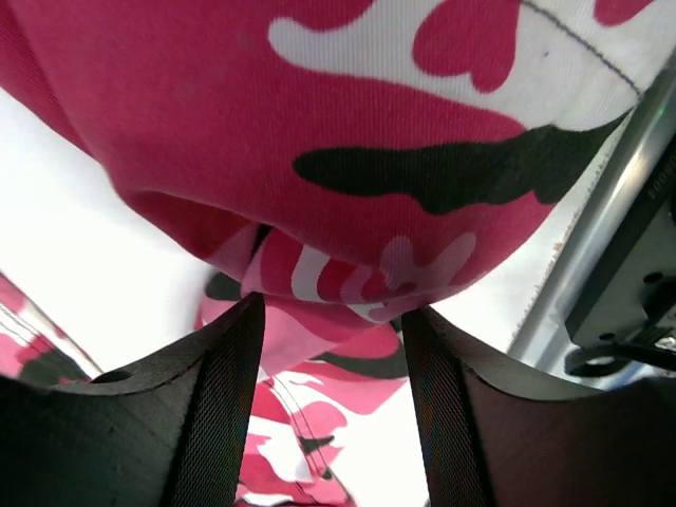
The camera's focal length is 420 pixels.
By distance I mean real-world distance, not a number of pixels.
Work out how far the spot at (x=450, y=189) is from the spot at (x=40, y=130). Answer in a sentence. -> The vector from the spot at (x=450, y=189) to the spot at (x=40, y=130) has a length of 12.8 centimeters.
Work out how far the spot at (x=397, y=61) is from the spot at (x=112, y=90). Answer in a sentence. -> The vector from the spot at (x=397, y=61) to the spot at (x=112, y=90) has a length of 5.6 centimeters.
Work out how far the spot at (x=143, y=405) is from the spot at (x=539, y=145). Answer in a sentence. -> The vector from the spot at (x=143, y=405) to the spot at (x=539, y=145) has a length of 8.5 centimeters.
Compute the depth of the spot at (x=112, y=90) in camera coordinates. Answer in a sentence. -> The distance from the camera to the spot at (x=112, y=90) is 8.2 centimeters.
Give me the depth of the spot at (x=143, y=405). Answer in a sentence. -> The depth of the spot at (x=143, y=405) is 5.9 centimeters.
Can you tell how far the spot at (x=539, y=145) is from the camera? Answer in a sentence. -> The spot at (x=539, y=145) is at a depth of 8.4 centimeters.
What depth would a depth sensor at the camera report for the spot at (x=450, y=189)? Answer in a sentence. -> The depth of the spot at (x=450, y=189) is 8.6 centimeters.
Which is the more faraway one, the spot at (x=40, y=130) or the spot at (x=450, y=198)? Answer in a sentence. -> Of the two, the spot at (x=40, y=130) and the spot at (x=450, y=198), the farther is the spot at (x=40, y=130).
